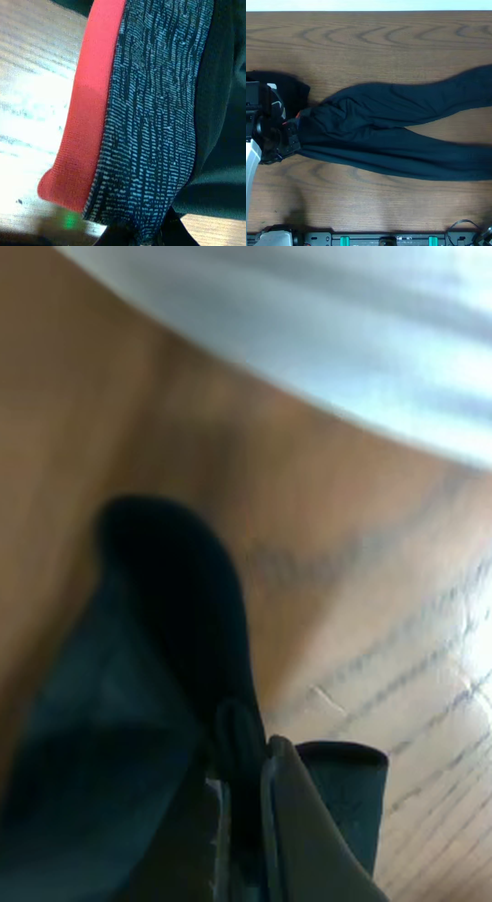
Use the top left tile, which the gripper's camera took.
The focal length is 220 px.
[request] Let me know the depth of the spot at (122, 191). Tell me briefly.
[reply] Around 8 centimeters.
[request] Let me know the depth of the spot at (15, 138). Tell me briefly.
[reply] Around 23 centimeters.
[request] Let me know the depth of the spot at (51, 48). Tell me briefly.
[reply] Around 20 centimeters.
